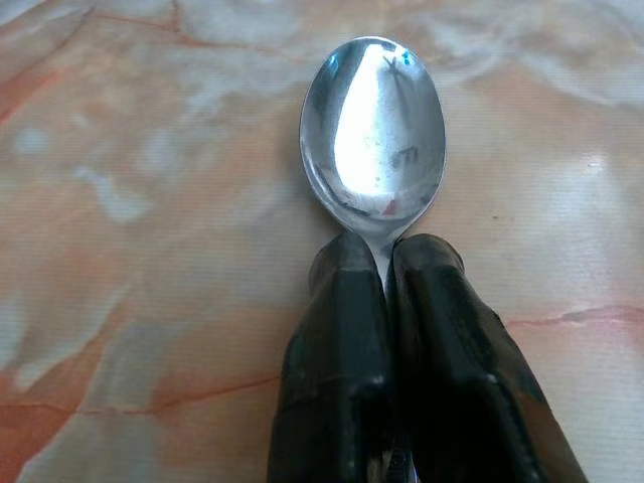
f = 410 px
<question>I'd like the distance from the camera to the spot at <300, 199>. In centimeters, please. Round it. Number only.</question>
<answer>12</answer>
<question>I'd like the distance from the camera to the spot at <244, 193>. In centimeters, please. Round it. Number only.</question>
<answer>12</answer>
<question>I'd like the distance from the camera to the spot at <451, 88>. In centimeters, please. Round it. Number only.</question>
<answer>13</answer>
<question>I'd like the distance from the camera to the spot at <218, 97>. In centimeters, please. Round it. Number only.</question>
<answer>14</answer>
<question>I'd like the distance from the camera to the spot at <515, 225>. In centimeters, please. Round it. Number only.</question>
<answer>11</answer>
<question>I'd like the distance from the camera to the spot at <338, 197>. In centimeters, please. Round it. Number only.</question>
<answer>12</answer>
